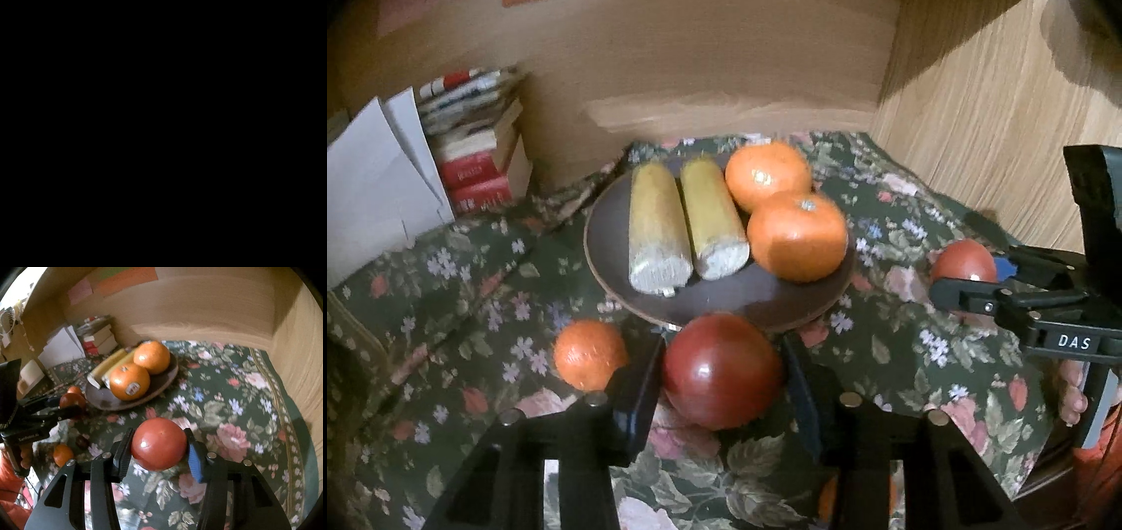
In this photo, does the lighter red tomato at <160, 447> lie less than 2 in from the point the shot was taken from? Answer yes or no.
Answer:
No
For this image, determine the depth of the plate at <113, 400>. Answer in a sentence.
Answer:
The plate at <113, 400> sits about 8.0 in away.
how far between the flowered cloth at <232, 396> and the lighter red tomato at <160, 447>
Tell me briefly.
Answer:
Just about 5.9 in.
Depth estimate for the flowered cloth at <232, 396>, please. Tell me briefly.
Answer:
About 6.7 in.
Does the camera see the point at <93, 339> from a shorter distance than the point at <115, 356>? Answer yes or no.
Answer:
No
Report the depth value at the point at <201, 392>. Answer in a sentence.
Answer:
I'd estimate 7.4 in.
